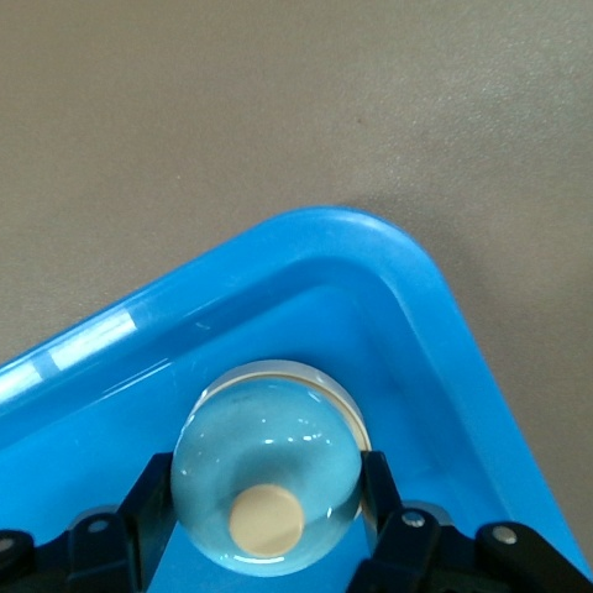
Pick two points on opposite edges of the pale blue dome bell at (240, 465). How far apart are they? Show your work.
Real size ≈ 5.5 cm
Endpoints: (171, 461), (361, 474)
Size in the image = sqrt((361 - 171)^2 + (474 - 461)^2) = 190 px
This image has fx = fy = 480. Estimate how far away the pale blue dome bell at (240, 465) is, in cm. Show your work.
Distance from the camera = focal length * real size / size in the image = 480 * 5.5 / 190 = 13.9 cm
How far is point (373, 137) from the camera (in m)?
0.159
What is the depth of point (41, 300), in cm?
17.2
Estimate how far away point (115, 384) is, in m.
0.166
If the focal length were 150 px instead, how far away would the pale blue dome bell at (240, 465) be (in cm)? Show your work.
Distance from the camera = focal length * real size / size in the image = 150 * 5.5 / 190 = 4.3 cm
